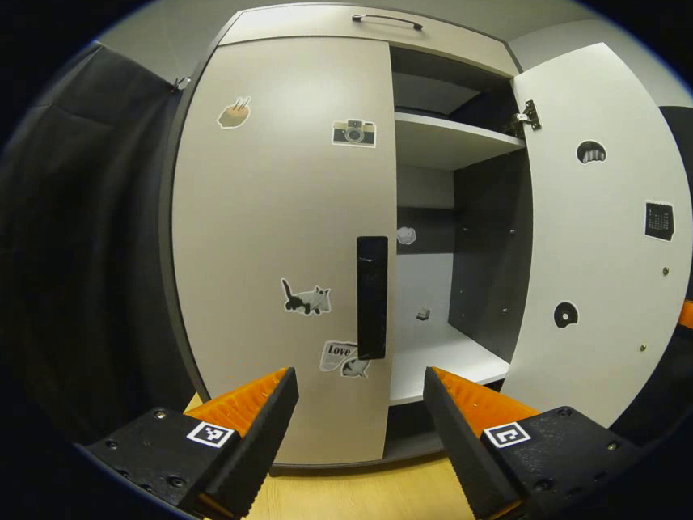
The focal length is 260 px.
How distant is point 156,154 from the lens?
2.223 ft

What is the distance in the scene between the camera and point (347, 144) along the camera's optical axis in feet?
0.821

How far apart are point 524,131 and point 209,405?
0.511 m

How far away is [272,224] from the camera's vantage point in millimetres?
252

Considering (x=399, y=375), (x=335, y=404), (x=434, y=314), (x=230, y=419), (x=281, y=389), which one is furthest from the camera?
(x=434, y=314)

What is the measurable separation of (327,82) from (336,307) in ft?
0.977

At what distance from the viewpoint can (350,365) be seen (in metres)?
0.291

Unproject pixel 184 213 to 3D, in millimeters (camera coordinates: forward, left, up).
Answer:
(234, 174, 55)

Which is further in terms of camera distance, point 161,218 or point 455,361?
point 455,361

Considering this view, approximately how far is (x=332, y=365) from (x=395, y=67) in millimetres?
526

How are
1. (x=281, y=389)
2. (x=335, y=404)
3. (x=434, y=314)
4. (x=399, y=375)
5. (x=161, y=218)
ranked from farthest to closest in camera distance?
(x=434, y=314) > (x=399, y=375) > (x=335, y=404) > (x=161, y=218) > (x=281, y=389)

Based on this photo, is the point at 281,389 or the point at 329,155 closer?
the point at 281,389

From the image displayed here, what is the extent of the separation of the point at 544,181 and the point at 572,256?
132mm

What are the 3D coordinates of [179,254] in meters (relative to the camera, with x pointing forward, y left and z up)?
(0.240, 0.182, 0.006)

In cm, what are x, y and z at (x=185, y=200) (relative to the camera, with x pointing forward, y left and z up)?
(23.2, 17.3, 7.1)

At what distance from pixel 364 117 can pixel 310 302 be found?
9.45 inches

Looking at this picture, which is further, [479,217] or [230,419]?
[479,217]

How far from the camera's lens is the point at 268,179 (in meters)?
0.244

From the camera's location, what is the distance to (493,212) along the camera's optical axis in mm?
429

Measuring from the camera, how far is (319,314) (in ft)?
0.900

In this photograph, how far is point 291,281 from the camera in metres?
0.264

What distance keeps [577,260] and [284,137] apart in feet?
1.268

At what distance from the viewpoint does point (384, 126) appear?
0.253 meters
